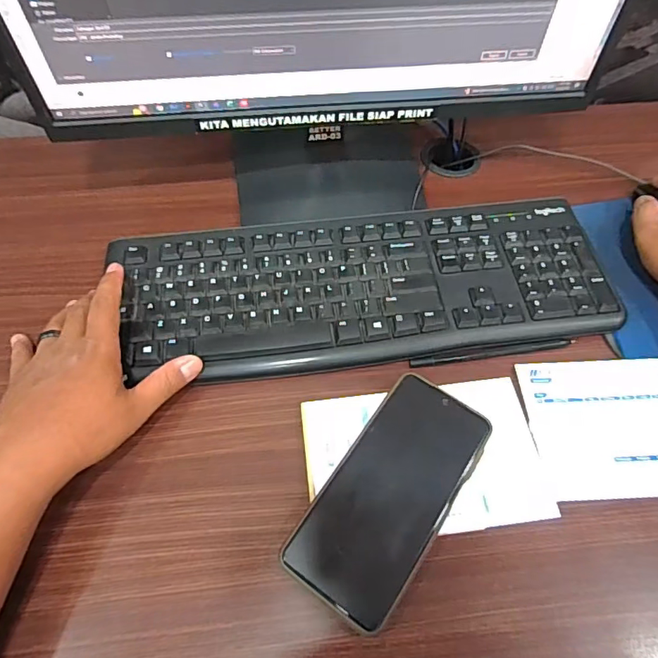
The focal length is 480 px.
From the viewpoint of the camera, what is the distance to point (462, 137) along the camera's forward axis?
21.12 inches

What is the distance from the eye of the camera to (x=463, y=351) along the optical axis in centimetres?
39.3

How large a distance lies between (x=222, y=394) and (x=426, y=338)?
17.1 centimetres

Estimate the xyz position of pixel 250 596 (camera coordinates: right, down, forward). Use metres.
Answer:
(-0.050, 0.171, 0.308)

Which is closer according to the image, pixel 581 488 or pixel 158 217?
pixel 581 488

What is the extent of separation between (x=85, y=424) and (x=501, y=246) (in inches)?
14.38

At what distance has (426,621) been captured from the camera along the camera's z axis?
0.303 meters

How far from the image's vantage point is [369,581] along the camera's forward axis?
0.304m

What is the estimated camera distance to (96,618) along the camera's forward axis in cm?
30.4

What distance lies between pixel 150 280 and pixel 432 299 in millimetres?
244

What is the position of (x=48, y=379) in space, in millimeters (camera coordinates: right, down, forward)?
(-191, 34, 328)

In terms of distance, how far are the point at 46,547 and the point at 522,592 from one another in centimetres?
31.7

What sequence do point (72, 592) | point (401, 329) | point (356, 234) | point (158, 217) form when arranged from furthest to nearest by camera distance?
point (158, 217), point (356, 234), point (401, 329), point (72, 592)

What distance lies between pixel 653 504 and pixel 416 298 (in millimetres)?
228

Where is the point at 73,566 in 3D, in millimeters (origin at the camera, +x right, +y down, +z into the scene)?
(-170, 158, 319)

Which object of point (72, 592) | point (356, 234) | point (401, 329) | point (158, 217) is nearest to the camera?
point (72, 592)

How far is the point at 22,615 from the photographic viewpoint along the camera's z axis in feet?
1.005

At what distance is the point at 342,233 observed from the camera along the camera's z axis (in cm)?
44.6

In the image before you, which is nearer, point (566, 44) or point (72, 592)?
point (72, 592)

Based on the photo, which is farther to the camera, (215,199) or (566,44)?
(215,199)

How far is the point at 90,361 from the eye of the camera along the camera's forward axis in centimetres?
33.9

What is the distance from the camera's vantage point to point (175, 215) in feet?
1.621

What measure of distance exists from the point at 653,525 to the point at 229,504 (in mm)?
295
